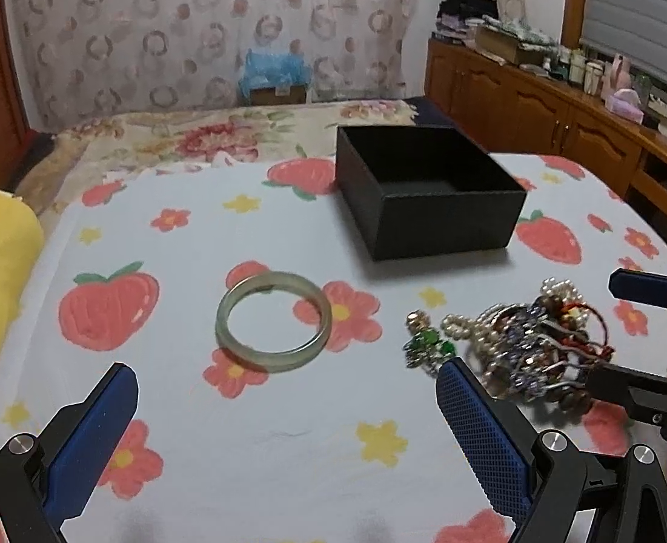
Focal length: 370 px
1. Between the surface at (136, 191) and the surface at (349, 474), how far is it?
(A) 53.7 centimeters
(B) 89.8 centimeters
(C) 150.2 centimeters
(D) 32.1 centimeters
D
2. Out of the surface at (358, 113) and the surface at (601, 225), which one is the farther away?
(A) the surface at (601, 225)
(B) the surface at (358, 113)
B
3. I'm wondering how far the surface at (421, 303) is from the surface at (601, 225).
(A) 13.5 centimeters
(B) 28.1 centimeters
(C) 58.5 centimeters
B
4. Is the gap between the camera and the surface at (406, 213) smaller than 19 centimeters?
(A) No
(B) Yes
A
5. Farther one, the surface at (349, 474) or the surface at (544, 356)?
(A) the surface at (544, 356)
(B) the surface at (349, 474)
A
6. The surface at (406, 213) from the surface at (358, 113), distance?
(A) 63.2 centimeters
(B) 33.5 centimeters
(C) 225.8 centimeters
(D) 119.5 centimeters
D
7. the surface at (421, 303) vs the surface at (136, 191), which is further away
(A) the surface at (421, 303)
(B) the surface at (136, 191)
B
